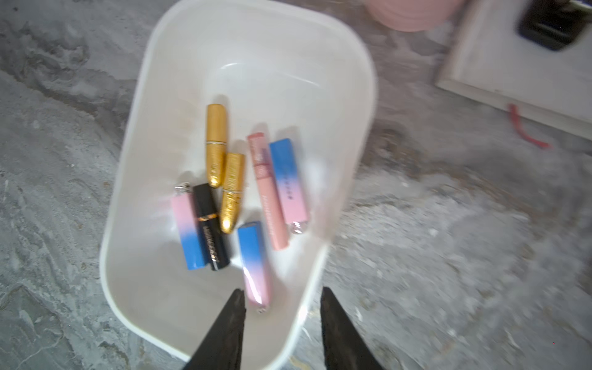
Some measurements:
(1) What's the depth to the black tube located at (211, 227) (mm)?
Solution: 201 mm
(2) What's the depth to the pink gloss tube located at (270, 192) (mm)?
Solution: 187 mm
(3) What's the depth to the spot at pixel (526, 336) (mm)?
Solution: 176 mm
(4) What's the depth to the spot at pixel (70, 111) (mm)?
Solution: 249 mm
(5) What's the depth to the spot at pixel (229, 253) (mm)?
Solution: 212 mm
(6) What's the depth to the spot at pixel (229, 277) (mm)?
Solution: 200 mm
